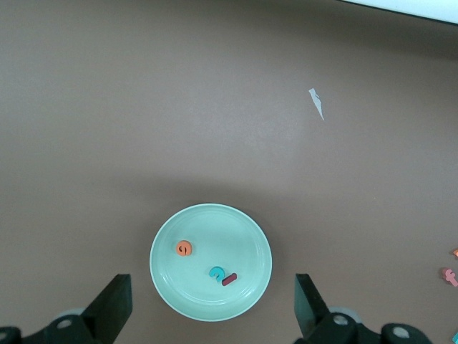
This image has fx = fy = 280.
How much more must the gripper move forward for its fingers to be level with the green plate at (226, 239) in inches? Approximately 12 in
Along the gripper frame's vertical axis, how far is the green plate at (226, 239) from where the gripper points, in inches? Down 3 in
